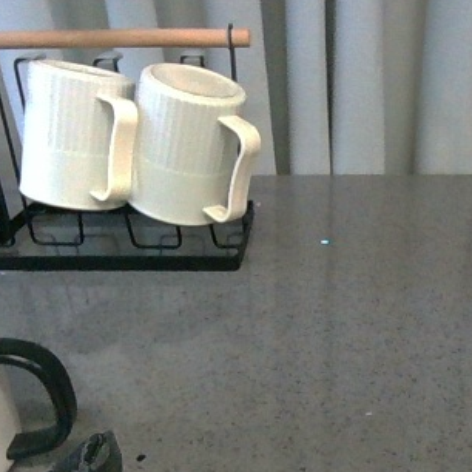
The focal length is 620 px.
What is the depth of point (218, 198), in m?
0.462
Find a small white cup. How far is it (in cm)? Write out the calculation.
Pixel: (77, 141)
Opposite edges: (73, 209), (84, 66)
Size in the image = sqrt((84 - 73)**2 + (209 - 66)**2) = 143 px
Real size ~ 10.3 cm
Depth = focal length * real size / size in the image = 620 * 10.3 / 143 = 44.7 cm
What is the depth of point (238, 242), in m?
0.552
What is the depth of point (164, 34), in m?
0.476
